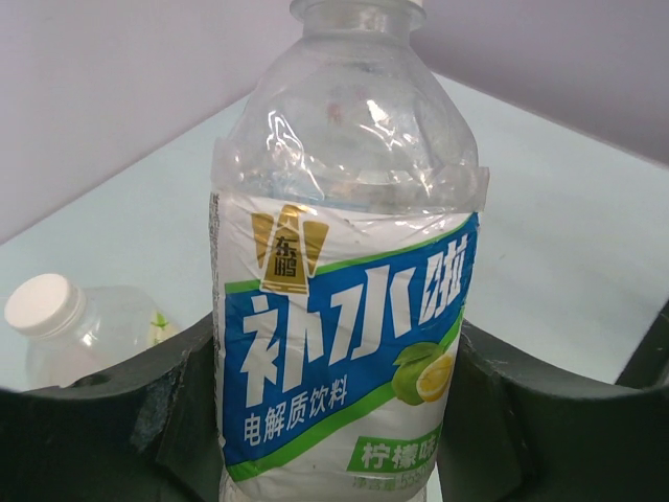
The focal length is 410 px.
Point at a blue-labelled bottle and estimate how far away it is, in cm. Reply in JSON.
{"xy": [345, 345], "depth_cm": 8.5}
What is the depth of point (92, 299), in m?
0.277
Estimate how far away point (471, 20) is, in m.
0.697
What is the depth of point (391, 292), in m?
0.083
